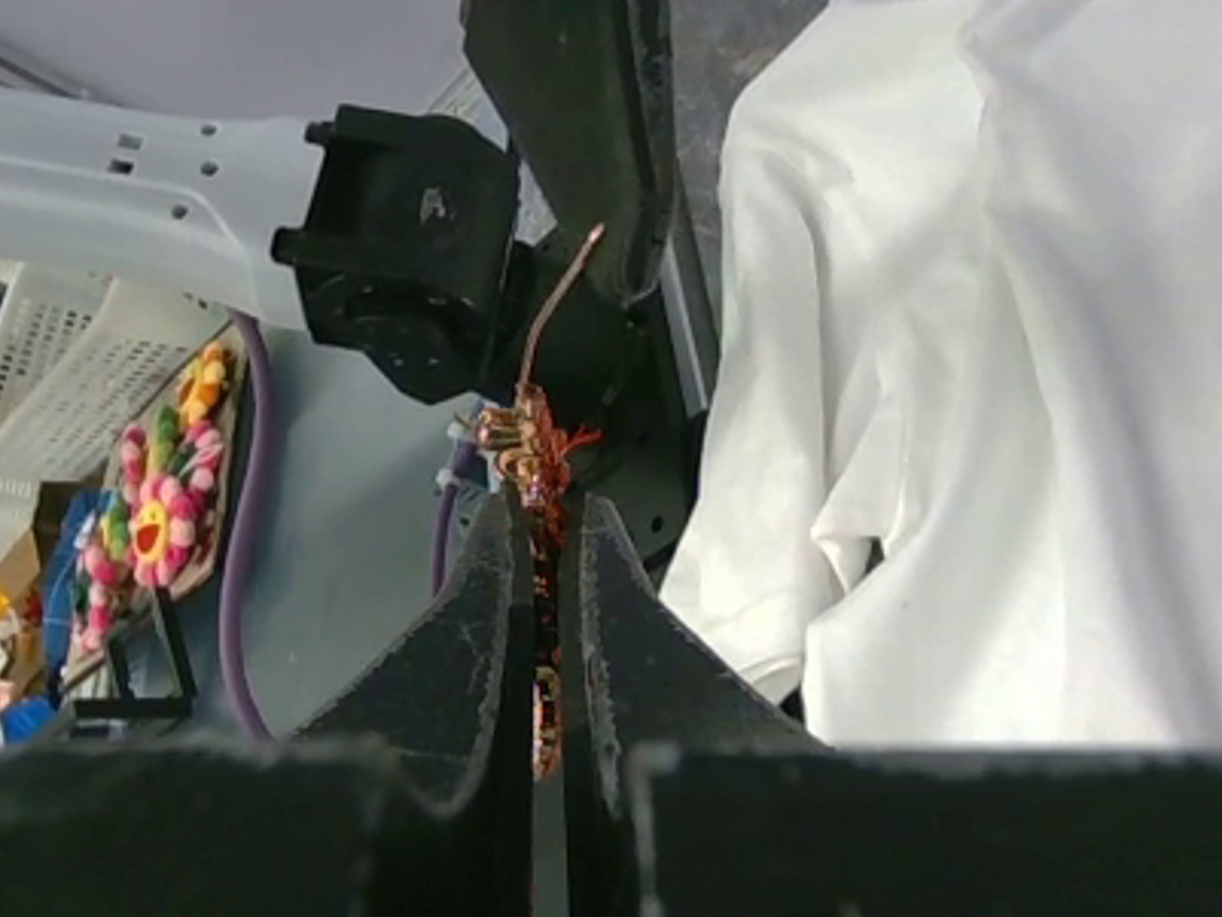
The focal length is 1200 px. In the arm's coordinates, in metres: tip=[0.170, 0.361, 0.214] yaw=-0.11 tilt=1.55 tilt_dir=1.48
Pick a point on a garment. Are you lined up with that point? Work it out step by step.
Garment: pixel (1132, 428)
Spot straight below the gripper: (558, 522)
Error right in the picture ≈ 0.015 m
Error up in the picture ≈ 0.098 m
Picture right, in the arm's axes = (cos(yaw), sin(yaw)) = (cos(-0.11), sin(-0.11)) = (0.994, -0.110)
Picture up, in the arm's axes = (-sin(yaw), cos(yaw)) = (0.110, 0.994)
Move = error right · picture right + error up · picture up = 0.015 · (0.994, -0.110) + 0.098 · (0.110, 0.994) = (0.026, 0.096) m
Goal = tip + move = (0.170, 0.361) + (0.026, 0.096) = (0.196, 0.457) m
Length of the move = √(0.026² + 0.096²) = 0.099 m
Lined up (within 0.02 m)? 0.099 ≥ 0.02, so no
